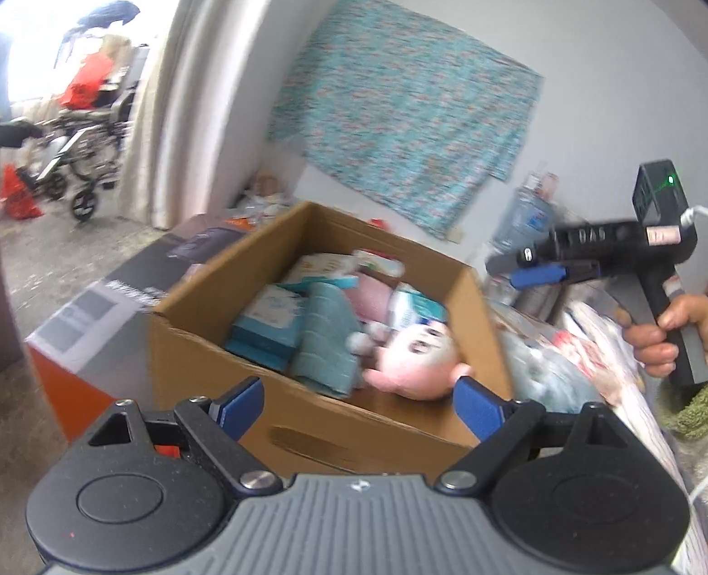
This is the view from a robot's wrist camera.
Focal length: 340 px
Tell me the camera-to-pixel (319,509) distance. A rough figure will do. 5 centimetres
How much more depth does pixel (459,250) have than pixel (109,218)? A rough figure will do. 64 centimetres
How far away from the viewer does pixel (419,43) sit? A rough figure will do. 151 centimetres
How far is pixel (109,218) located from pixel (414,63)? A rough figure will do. 180 centimetres
